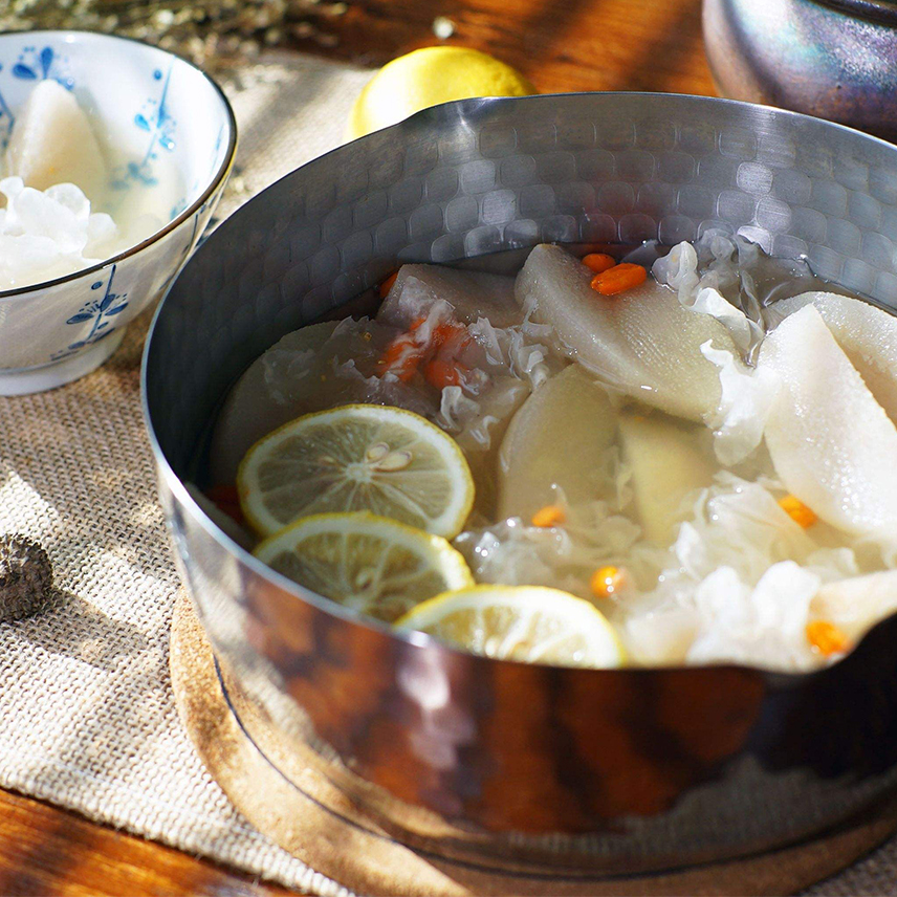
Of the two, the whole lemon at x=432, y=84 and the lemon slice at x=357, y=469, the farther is the whole lemon.
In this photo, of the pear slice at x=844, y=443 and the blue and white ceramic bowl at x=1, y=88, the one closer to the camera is the pear slice.
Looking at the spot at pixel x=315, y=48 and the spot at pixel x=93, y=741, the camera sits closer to the spot at pixel x=93, y=741.
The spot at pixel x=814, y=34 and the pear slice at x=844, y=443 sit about 13 cm from each other.
